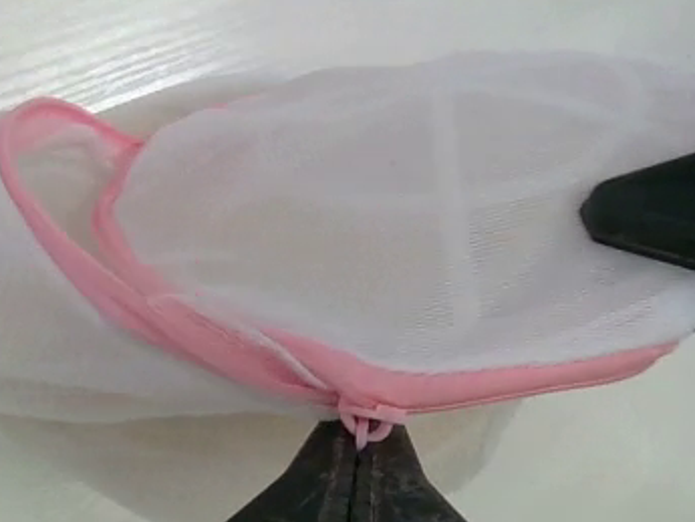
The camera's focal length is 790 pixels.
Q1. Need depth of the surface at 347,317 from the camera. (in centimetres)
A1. about 14.4 centimetres

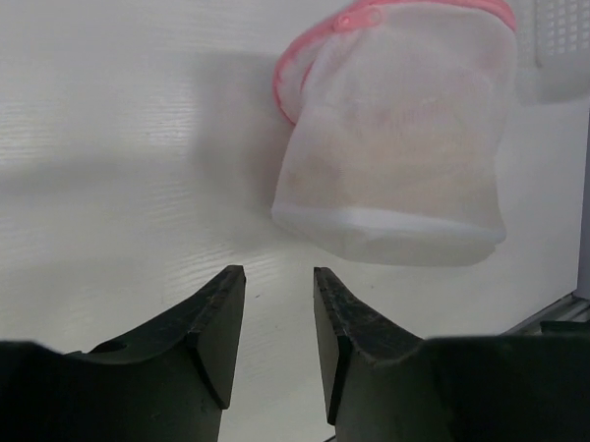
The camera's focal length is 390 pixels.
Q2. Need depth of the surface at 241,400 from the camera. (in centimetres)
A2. about 31.3 centimetres

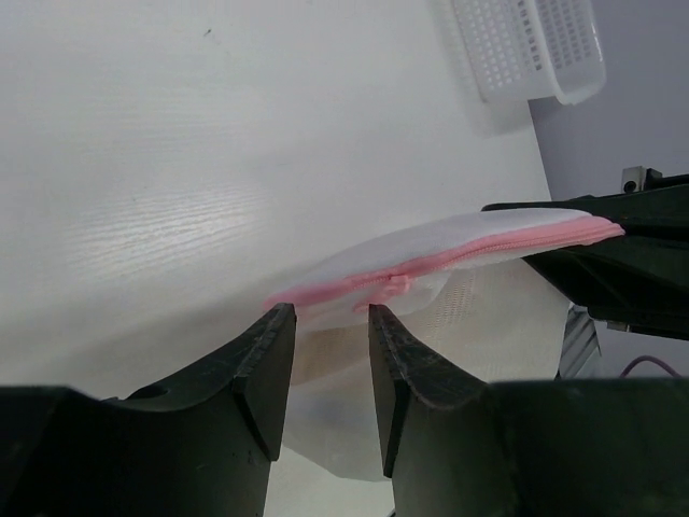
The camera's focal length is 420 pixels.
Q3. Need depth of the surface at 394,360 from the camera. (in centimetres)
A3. about 9.1 centimetres

